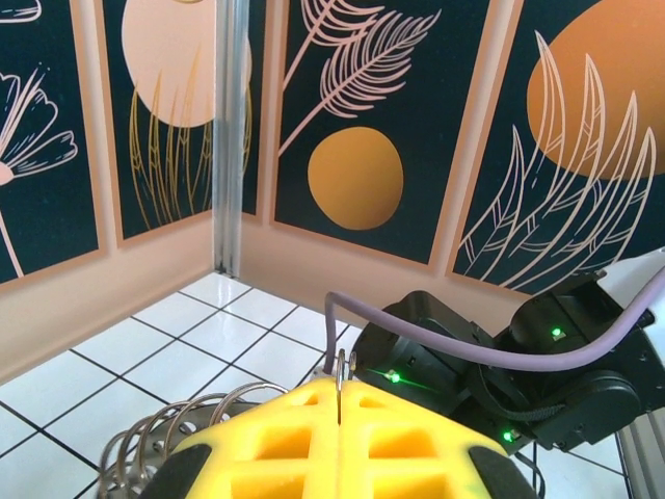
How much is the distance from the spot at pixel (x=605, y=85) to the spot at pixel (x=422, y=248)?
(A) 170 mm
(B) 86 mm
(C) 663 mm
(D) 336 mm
D
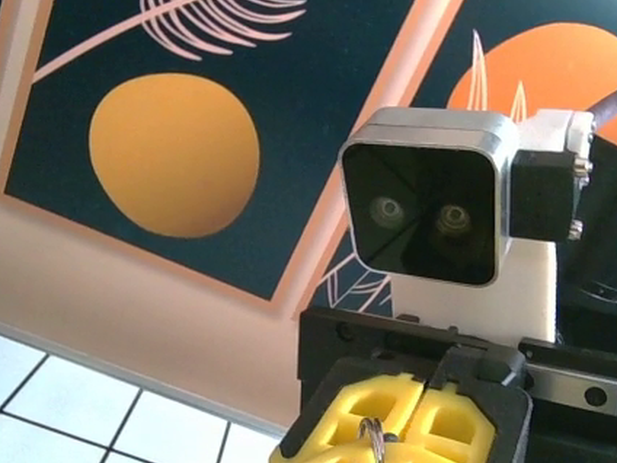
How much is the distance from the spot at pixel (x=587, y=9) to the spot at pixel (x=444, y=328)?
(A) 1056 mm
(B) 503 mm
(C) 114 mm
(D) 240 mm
B
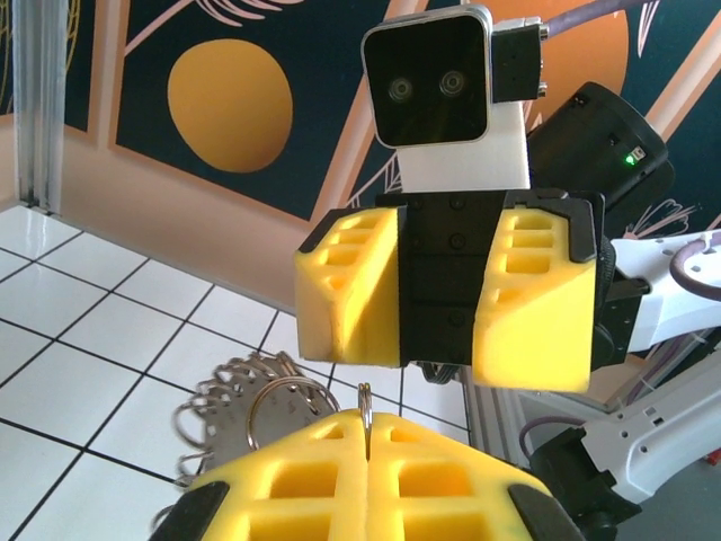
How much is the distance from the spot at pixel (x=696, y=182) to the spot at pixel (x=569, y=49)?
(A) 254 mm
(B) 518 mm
A
